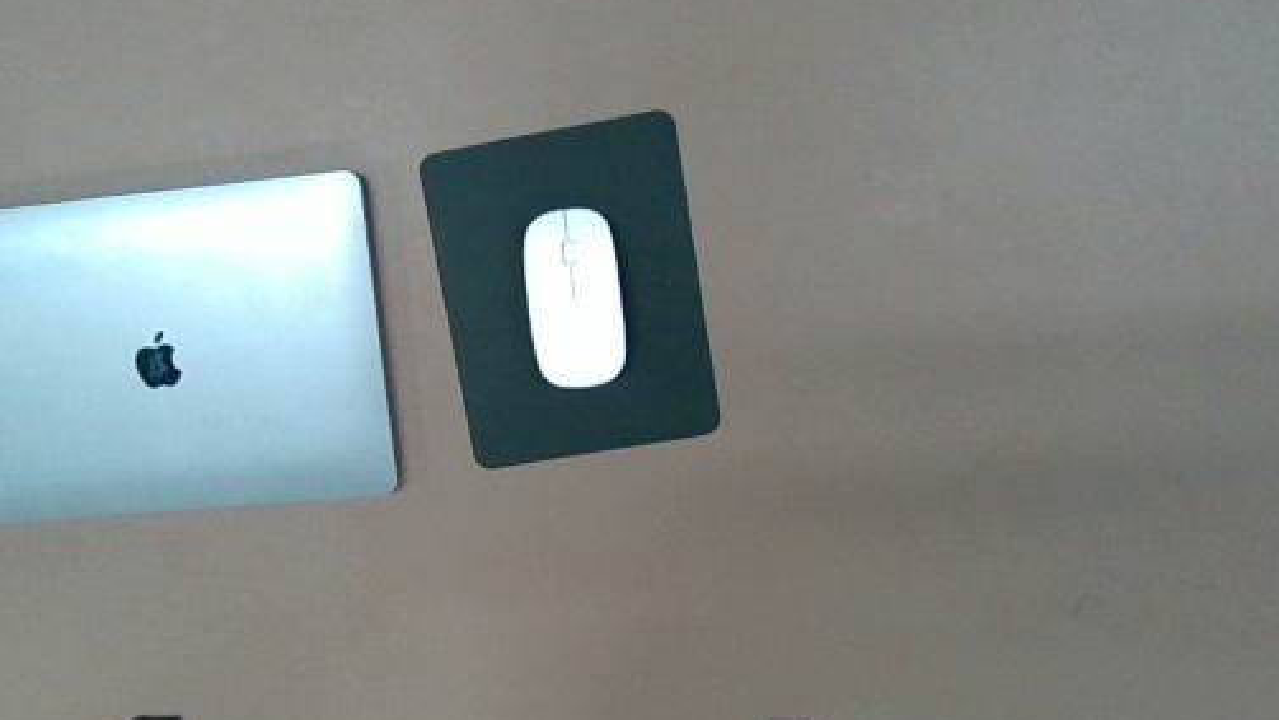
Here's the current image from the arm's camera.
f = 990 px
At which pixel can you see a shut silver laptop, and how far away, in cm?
(x=158, y=352), 65.2 cm
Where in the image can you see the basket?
not visible
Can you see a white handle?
no
